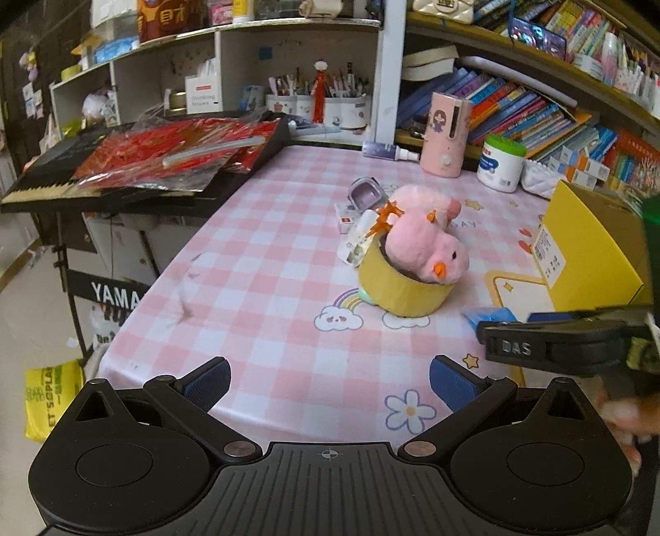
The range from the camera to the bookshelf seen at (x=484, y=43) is 49 cm.
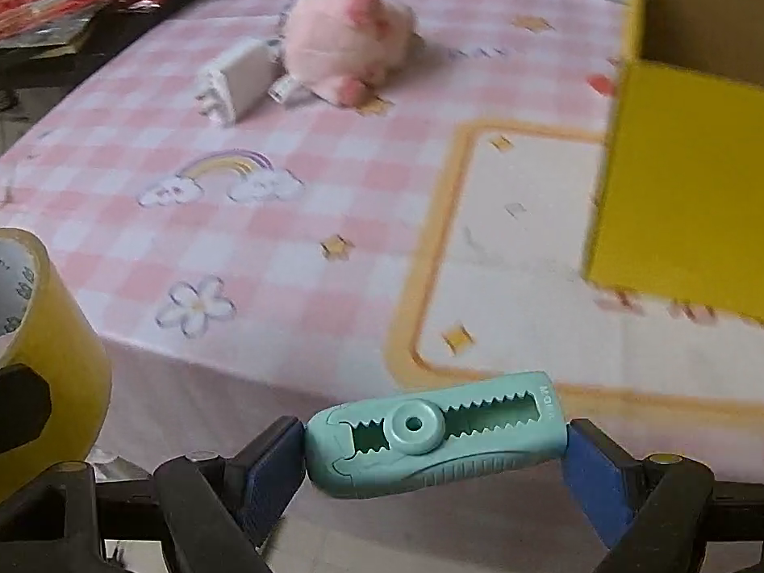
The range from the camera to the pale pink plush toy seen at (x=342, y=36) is 38 cm.
